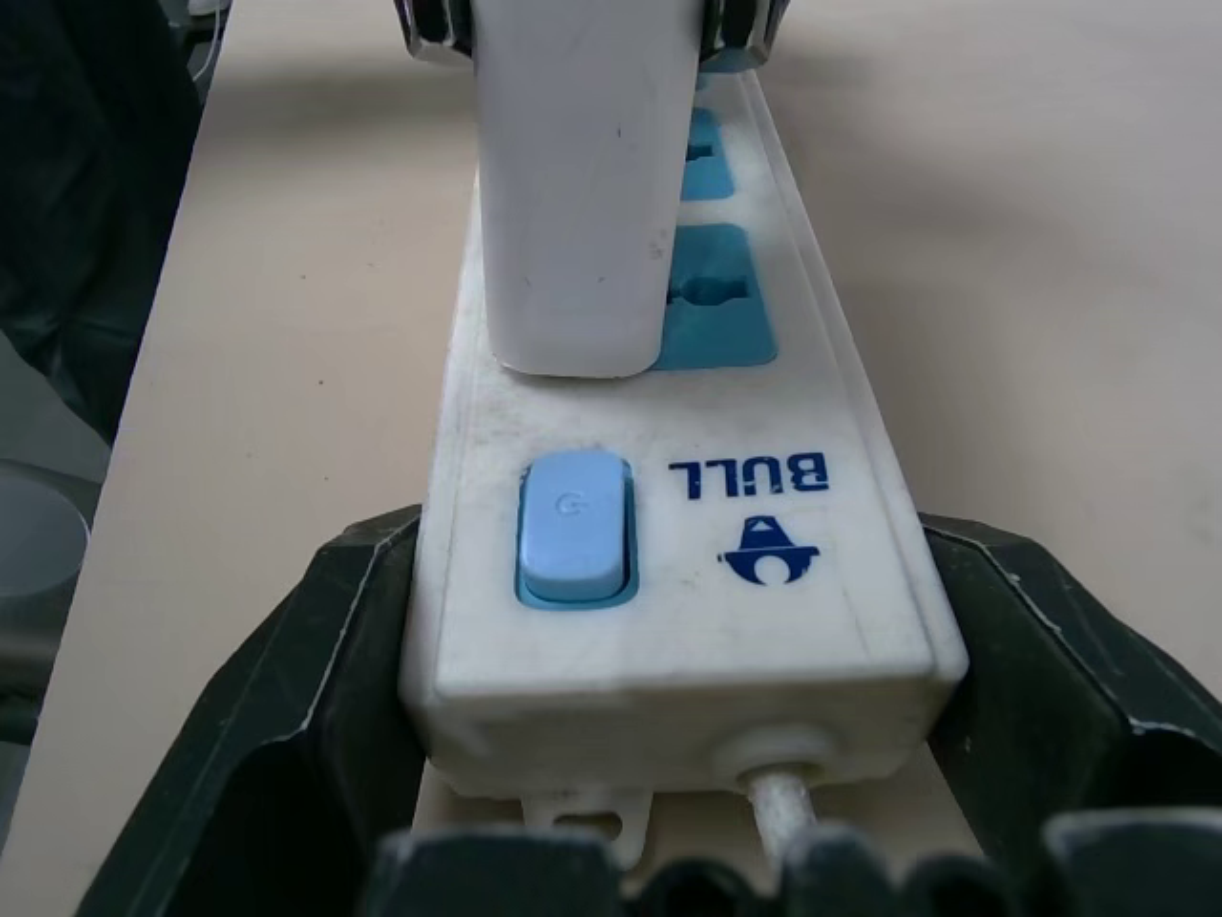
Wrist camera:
The width across the blue switch works out to 0.012m.
A straight line from the blue switch to the strip would be 0.010m long.
From the viewpoint of this photo, the blue switch is 0.080m away.
The distance between the lens and the strip is 0.079m.
